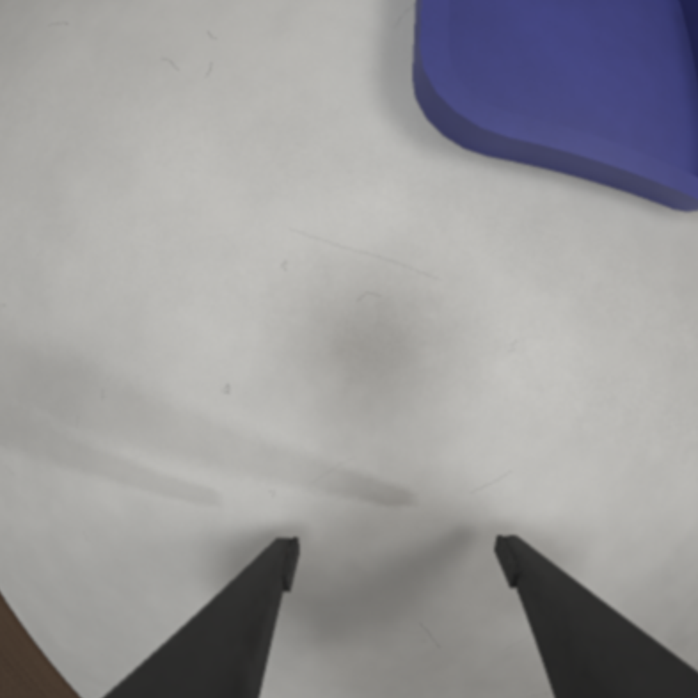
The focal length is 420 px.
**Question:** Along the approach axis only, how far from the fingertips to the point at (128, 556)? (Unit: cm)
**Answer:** 1.1

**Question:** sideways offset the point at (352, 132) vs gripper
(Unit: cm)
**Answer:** left by 1.5

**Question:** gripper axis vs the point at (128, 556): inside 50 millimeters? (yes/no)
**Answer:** No.

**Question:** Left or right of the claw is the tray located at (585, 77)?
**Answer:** right

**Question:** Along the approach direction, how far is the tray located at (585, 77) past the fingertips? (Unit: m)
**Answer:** 0.015

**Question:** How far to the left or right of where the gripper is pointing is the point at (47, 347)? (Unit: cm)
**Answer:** left by 12.6

